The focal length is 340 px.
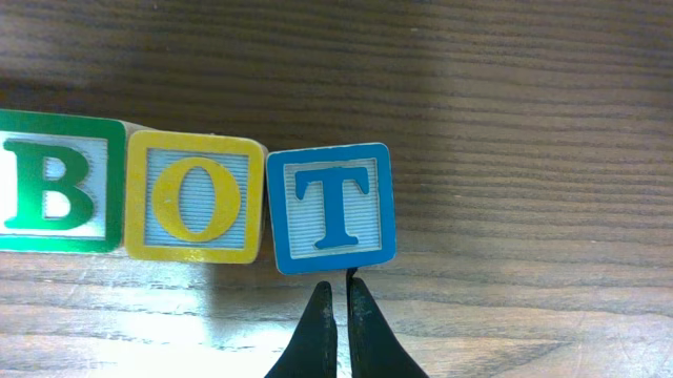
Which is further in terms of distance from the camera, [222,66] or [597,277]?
[597,277]

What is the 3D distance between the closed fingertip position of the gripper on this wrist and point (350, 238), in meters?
0.026

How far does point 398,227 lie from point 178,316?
0.077m

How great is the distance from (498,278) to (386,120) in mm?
71

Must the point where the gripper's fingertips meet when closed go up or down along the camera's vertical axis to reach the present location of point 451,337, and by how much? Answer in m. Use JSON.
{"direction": "down", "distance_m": 0.019}

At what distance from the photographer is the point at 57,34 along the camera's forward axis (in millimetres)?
96

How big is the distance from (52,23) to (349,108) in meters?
0.088

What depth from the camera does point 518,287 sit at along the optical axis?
0.408 feet

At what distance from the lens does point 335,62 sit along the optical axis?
108mm

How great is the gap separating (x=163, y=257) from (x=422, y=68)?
0.094 metres

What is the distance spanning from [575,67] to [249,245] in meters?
0.126

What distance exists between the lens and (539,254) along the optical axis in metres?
0.124

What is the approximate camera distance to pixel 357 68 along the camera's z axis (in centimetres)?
10.9

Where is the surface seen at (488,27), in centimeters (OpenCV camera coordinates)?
(5.2, -5.4, 11.4)

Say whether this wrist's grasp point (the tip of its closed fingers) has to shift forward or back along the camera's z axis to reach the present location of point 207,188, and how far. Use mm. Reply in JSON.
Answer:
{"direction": "back", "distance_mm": 18}

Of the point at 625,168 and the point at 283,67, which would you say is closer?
the point at 283,67

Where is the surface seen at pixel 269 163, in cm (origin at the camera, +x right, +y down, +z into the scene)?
(-1.5, -0.6, 7.9)

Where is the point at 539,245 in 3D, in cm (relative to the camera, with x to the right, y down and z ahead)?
(7.6, 2.1, 12.4)

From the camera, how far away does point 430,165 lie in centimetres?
11.5

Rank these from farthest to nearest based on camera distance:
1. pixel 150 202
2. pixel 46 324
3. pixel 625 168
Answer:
pixel 625 168 → pixel 46 324 → pixel 150 202

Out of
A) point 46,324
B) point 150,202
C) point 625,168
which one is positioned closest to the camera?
point 150,202

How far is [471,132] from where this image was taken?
116mm

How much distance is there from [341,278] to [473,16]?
98mm

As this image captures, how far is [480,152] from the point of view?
0.118 m

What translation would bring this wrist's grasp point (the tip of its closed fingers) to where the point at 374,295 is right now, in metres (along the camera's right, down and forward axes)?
(0.014, 0.002, 0.022)

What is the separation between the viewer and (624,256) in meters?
0.130

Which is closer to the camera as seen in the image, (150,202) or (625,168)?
(150,202)
